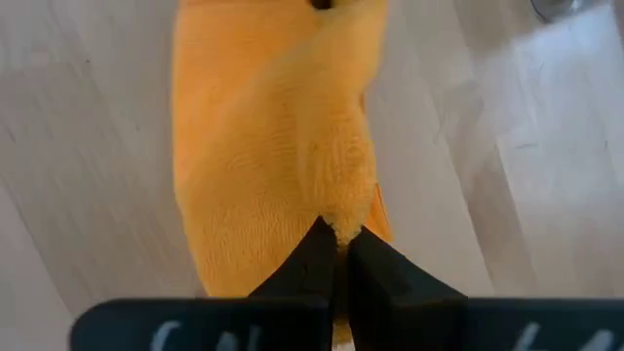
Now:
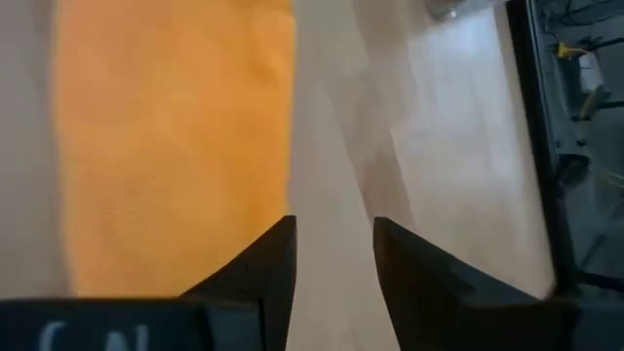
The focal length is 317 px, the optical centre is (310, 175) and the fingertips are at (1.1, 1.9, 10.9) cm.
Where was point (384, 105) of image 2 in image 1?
[490, 115]
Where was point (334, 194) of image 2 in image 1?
[440, 207]
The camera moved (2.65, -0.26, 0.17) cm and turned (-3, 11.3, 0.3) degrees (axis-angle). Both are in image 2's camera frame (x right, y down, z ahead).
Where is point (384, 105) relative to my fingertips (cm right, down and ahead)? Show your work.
In image 1: (490, 115)
Lens distortion: small
Corrected for the turn = (490, 115) rotated by (3, -11.3, -0.3) degrees = (416, 103)
Disparity in x = 416 - 384 = 32 px
Pixels from centre = 416 - 310 = 106 px
Depth = (focal length * move right - pixels from centre * move ahead) / disparity = (317 * 2.65 - 106 * 0.17) / 32 = (840.05 - 18.02) / 32 = 822.03 / 32 = 25.7 cm
Right of the camera = (x - centre x) * depth / focal length = (384 - 310) * 25.7 / 317 = 6.0 cm
Down from the camera = (y - centre y) * depth / focal length = (105 - 175) * 25.7 / 317 = -5.7 cm
Offset = (right, down, depth) - fingertips = (6.0, -5.7, 25.7) - (1.1, 1.9, 10.9) = (4.9, -7.6, 14.8) cm
Would the fingertips close on that exact spot? no
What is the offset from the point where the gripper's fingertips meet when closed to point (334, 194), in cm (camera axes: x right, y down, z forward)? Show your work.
In image 1: (440, 207)
Lens distortion: small
Corrected for the turn = (440, 207) rotated by (3, -11.3, -0.3) degrees = (371, 188)
Disparity in x = 371 - 334 = 37 px
Pixels from centre = 371 - 310 = 61 px
Depth = (focal length * move right - pixels from centre * move ahead) / disparity = (317 * 2.65 - 61 * 0.17) / 37 = (840.05 - 10.37) / 37 = 829.68 / 37 = 22.4 cm
Right of the camera = (x - centre x) * depth / focal length = (334 - 310) * 22.4 / 317 = 1.7 cm
Down from the camera = (y - centre y) * depth / focal length = (194 - 175) * 22.4 / 317 = 1.3 cm
Offset = (right, down, depth) - fingertips = (1.7, 1.3, 22.4) - (1.1, 1.9, 10.9) = (0.6, -0.6, 11.5) cm
Would the fingertips close on that exact spot? no
